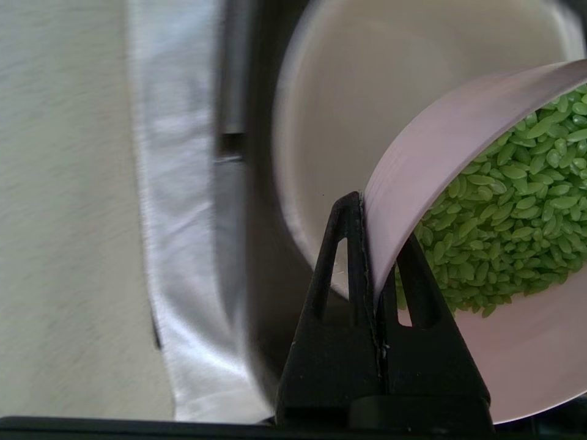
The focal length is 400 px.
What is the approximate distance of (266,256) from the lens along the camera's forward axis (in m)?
0.23

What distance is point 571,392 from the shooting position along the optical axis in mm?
133

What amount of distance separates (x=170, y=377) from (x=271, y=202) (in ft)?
0.86

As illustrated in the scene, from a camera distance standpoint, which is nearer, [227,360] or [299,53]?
[299,53]

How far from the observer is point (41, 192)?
1.056 feet

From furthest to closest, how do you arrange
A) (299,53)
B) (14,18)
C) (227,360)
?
1. (227,360)
2. (14,18)
3. (299,53)

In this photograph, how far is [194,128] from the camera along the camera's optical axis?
1.111 feet

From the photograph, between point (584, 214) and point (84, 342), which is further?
point (84, 342)

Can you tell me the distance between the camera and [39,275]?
1.098 feet

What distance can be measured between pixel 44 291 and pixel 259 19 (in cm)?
27.9

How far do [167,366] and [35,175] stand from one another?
0.673 ft

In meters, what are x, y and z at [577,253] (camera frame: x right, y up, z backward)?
(0.109, -0.013, -0.144)

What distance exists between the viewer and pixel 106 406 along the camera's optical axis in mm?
381

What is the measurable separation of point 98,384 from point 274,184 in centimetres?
28.0

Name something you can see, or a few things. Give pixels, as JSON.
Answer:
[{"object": "pale inner pot", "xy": [373, 91]}]

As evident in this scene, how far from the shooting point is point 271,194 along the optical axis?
226mm

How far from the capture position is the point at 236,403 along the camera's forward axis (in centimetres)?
43.9

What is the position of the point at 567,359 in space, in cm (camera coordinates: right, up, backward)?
(10.1, -5.1, -13.8)
